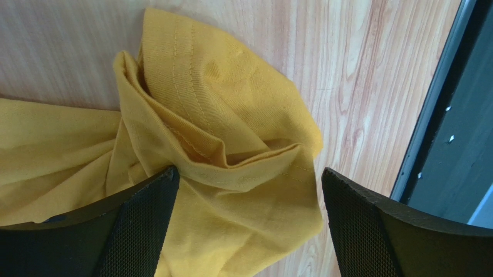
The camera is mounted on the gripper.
Input: Looking at the gripper, is the dark rail seen at x=457, y=127 off to its left or its right?
Output: right
Input: Please report the distance between the lens and the dark rail seen at x=457, y=127. Give it in centimeters. Leave out the unit.
Output: 21.9
